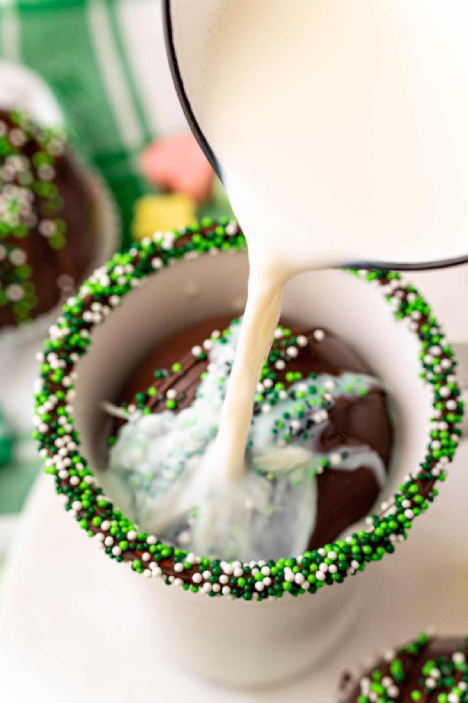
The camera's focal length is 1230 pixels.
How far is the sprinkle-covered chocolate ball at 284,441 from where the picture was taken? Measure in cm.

27.8

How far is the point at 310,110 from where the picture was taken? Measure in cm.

26.0

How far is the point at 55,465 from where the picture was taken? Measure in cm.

26.4

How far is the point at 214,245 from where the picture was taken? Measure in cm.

29.7

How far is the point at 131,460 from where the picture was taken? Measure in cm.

28.4

